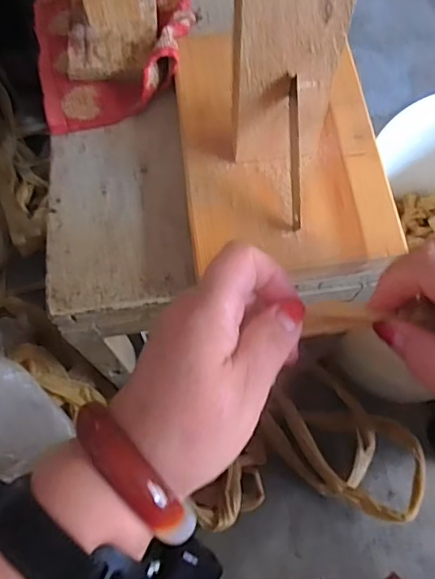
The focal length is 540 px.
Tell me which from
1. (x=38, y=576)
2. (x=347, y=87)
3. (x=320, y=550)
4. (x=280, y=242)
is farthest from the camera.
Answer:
(x=320, y=550)

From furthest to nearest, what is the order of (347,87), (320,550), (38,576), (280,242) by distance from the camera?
1. (320,550)
2. (347,87)
3. (280,242)
4. (38,576)

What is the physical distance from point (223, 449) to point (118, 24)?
361 millimetres

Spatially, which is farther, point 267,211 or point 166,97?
point 166,97

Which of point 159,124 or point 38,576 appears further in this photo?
point 159,124

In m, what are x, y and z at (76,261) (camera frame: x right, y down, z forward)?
(-0.100, -0.020, 0.382)

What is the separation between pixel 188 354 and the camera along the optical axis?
0.229 metres

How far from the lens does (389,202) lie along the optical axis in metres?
0.366

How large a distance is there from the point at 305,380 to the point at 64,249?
1.564 ft

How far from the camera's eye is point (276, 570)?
2.409ft

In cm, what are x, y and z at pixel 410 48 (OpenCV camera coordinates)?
(38.0, -47.6, 103.5)

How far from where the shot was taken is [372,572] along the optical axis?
744mm

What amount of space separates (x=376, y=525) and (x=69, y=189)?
0.620 meters

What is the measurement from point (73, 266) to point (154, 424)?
7.42 inches

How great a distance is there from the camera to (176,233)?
388 mm

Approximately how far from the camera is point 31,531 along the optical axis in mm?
214

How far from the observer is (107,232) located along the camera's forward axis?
0.390m

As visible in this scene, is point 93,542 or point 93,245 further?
point 93,245

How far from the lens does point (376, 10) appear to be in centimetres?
108.8

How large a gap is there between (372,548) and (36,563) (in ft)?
2.147

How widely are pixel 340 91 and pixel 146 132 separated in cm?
15.3

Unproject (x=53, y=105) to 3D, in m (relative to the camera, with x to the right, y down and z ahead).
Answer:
(-0.134, -0.150, 0.429)

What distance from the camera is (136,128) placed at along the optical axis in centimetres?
42.3
